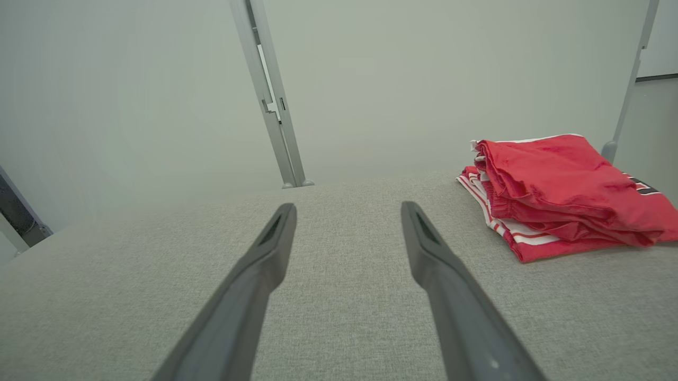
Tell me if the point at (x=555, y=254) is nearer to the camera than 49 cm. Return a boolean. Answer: true
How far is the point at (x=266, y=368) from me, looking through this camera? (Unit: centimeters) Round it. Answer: 21 cm
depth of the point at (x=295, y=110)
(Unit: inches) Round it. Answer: 29 in
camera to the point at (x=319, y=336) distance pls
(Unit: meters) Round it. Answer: 0.22 m
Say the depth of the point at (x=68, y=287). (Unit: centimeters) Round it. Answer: 33 cm
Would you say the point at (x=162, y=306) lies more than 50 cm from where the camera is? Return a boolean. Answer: false
